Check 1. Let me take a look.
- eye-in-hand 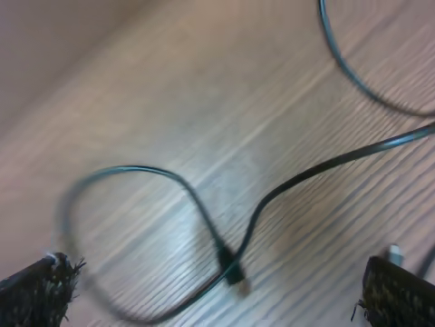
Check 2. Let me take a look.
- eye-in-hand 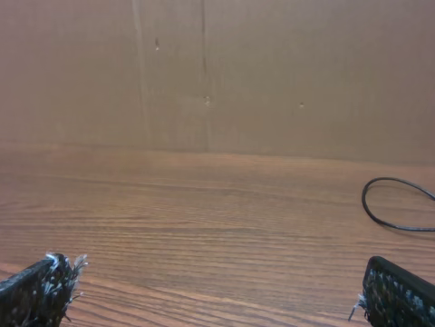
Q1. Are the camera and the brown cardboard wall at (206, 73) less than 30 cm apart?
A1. no

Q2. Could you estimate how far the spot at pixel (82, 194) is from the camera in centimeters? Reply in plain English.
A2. Maybe 50.5 cm.

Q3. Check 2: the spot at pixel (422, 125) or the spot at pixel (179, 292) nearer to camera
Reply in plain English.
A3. Closer: the spot at pixel (179, 292)

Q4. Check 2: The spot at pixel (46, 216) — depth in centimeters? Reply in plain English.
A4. 44.9 cm or so.

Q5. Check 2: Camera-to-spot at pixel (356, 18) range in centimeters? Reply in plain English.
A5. Somewhere near 49.1 cm.

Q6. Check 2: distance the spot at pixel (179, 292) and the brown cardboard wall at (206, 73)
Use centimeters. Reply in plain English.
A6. Approximately 41.9 cm.

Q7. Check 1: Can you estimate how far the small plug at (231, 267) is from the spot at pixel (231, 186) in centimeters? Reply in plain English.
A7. That's roughly 6.3 cm.

